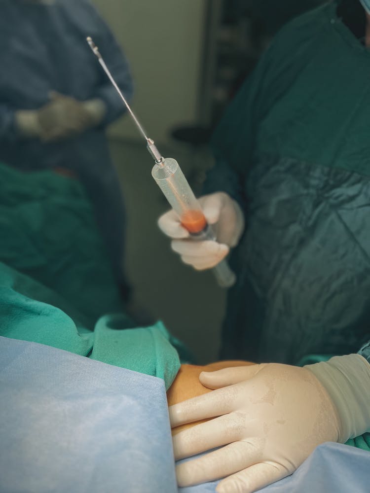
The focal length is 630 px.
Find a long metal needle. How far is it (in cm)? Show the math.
Pixel: (106, 69)
Edges: (87, 37), (161, 163)
Span in the image = √((161 − 87)² + (163 − 37)²) = 146 px
True span ≈ 20.0 cm
Distance from the camera = focal length × true span / span in the image = 630 × 20.0 / 146 = 86.3 cm
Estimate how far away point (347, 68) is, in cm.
94.3
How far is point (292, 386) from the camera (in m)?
0.81
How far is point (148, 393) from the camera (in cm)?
76.6
